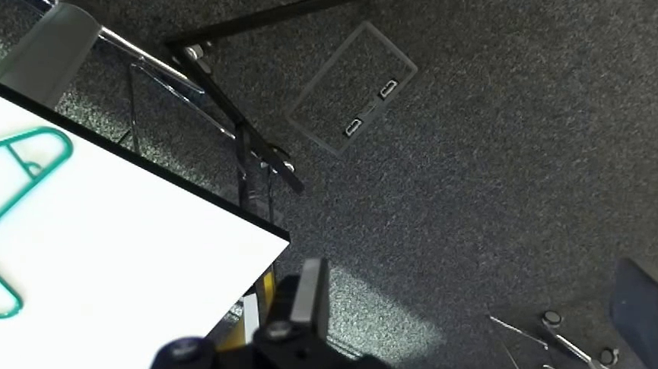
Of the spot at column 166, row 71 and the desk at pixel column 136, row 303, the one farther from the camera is the spot at column 166, row 71.
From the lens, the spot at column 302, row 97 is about 1.50 m away.
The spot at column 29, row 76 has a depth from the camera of 0.86 m.
